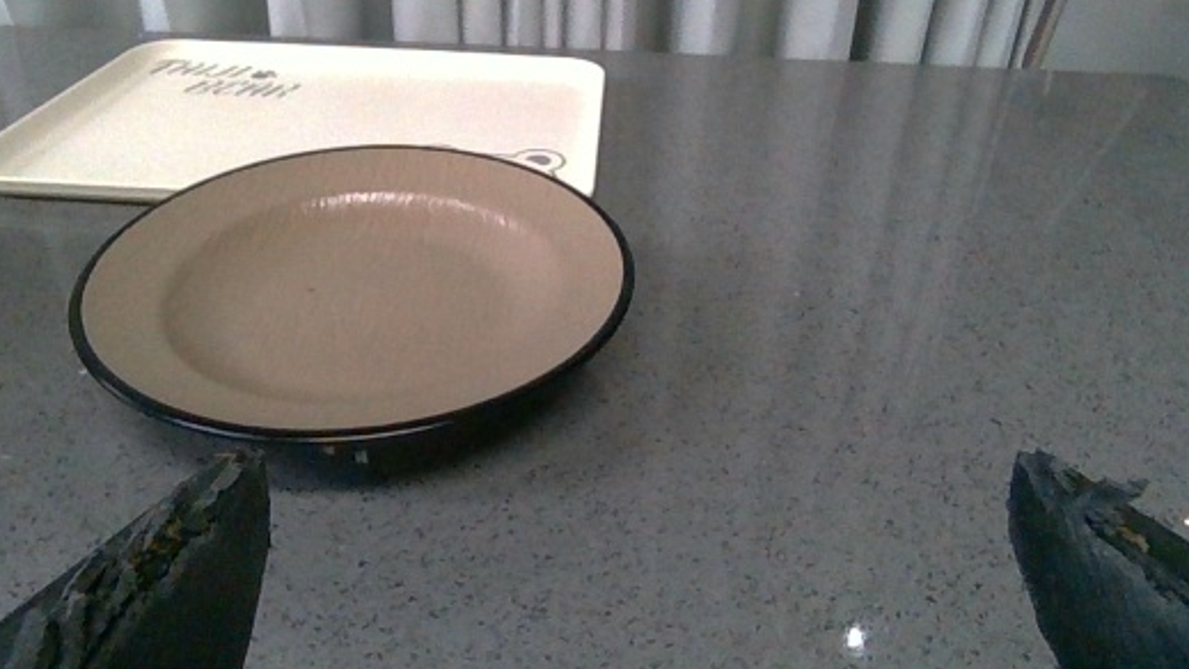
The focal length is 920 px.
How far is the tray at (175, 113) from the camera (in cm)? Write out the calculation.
Real span: about 38.7 cm
Edges: (19, 120), (599, 120)
Span in pixels = 599 - 19 = 580 px
Depth = focal length * real span / span in pixels = 920 * 38.7 / 580 = 61.4 cm
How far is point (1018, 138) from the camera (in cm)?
63.5
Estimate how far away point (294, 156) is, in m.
0.460
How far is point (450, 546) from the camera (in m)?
0.309
